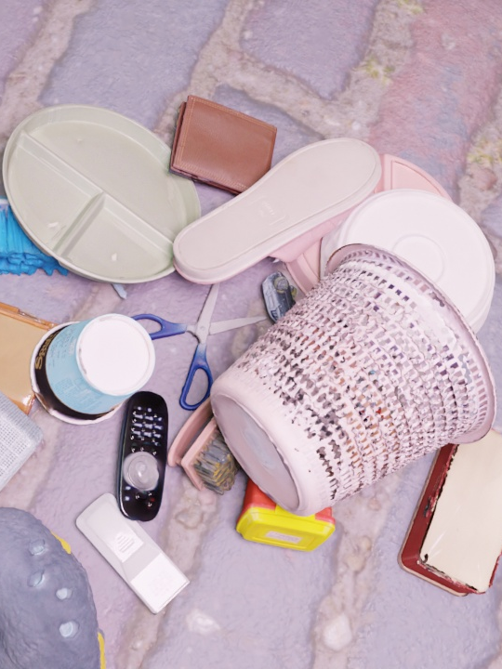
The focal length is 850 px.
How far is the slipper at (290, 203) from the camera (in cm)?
94.7
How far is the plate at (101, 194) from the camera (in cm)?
93.4
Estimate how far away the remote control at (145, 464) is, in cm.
88.6
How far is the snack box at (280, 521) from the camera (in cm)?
87.1
